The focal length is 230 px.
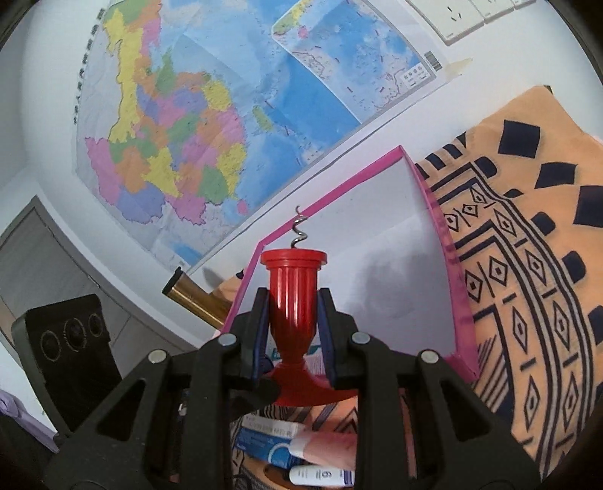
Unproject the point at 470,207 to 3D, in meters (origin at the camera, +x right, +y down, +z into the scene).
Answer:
(0.226, -0.038, 0.229)

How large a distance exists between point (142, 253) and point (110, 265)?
57.8 cm

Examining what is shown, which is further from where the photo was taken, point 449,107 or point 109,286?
point 109,286

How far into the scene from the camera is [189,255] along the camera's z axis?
64.2 cm

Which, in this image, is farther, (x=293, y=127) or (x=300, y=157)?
(x=300, y=157)

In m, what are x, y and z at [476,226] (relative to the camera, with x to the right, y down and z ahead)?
(0.217, -0.012, 0.209)

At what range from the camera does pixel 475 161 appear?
0.219 m

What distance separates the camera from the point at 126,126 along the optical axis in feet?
1.252

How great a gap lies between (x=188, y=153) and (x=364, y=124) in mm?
321

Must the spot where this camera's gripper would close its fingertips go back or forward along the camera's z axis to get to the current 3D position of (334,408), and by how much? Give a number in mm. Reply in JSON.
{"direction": "forward", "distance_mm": 75}

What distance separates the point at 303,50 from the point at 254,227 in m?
0.348

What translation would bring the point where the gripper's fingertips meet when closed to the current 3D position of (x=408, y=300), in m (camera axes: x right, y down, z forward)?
(0.129, 0.035, 0.100)

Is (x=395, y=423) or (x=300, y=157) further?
(x=300, y=157)

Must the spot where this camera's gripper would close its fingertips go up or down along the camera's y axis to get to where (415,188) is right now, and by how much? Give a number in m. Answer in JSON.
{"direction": "up", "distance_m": 0.100}

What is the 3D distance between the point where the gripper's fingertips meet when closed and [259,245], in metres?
0.291

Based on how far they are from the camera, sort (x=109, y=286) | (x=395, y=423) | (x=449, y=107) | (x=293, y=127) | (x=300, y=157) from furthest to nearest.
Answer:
(x=109, y=286)
(x=300, y=157)
(x=293, y=127)
(x=449, y=107)
(x=395, y=423)

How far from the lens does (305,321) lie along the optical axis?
4.22 inches

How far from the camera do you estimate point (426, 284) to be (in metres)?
0.223

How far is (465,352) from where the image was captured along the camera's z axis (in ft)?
0.274

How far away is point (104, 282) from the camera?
42.98 inches

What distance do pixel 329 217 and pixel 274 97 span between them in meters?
0.196

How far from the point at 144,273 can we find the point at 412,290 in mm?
1057

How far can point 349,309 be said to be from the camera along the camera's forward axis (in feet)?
0.968

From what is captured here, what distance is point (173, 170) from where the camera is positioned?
0.436 metres

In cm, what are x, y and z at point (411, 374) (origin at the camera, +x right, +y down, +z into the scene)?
(4.0, 4.7, 6.1)

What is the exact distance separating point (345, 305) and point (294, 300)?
0.219m

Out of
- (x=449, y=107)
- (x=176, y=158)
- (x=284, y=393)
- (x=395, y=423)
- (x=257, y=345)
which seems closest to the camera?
(x=395, y=423)
